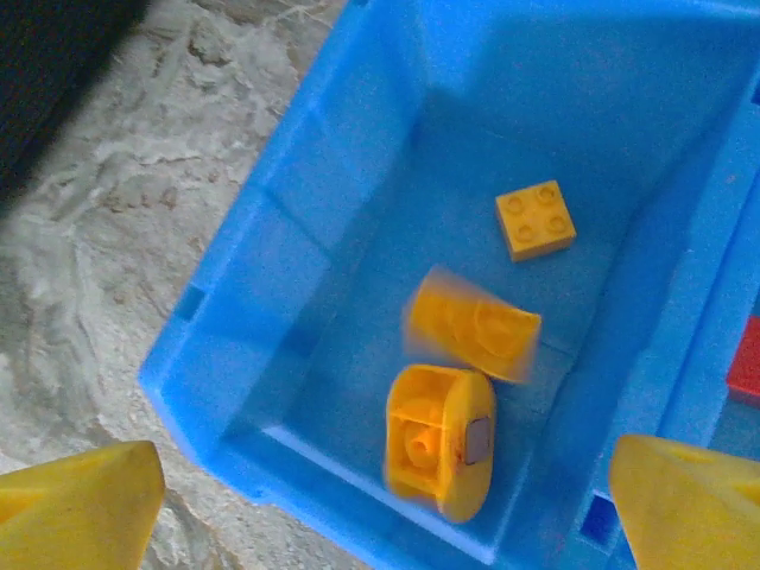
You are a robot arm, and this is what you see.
A scanner reads this picture one horizontal line at a time, beginning with the bottom line. Which of the rounded brick near (441,442) or the square four-stud brick near (536,220) does it reach first? the rounded brick
Suppose the picture is rotated 270 degrees counterclockwise. Is the square four-stud brick near (536,220) then in the top or bottom half? bottom
A crop window starts centred on the image; to move it farther from the square four-stud brick near (536,220), should it slide left or right? left
